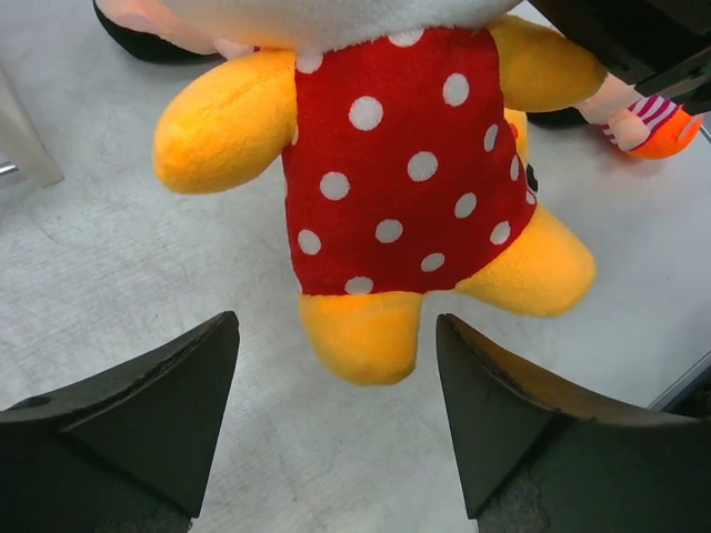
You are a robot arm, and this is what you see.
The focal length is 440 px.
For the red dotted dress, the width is 6.7 cm.
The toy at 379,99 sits 10.4 cm from the camera.
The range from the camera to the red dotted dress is 11.5 cm.
